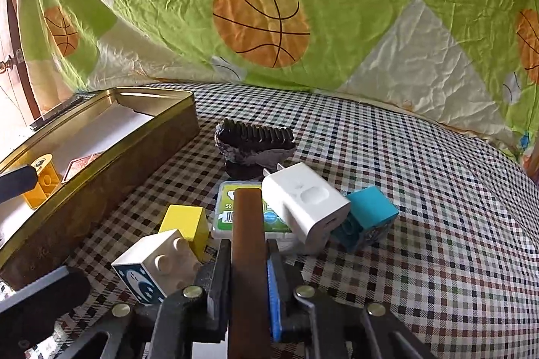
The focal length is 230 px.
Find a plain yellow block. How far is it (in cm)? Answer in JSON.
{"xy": [188, 225], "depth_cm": 14.3}
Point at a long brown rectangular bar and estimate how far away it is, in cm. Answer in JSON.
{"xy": [249, 251], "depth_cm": 10.5}
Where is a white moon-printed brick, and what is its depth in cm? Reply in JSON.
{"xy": [155, 268], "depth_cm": 10.1}
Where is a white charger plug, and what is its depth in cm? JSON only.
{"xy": [306, 205], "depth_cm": 12.9}
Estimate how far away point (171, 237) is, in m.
0.112
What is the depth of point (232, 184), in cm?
17.5
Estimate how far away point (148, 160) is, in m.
0.217
